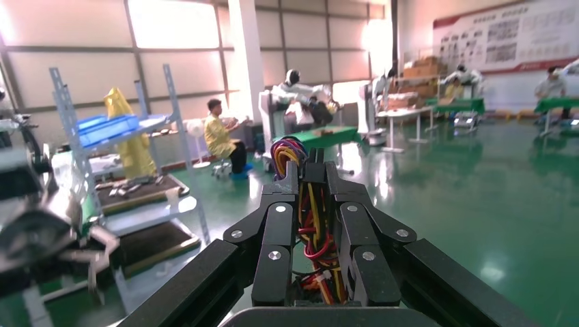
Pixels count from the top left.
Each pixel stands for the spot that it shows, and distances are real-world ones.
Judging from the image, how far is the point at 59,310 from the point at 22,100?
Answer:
3967 mm
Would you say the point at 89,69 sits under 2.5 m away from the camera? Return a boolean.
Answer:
false
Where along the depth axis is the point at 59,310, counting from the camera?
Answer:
2048 mm
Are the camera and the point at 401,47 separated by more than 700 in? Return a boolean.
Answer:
false
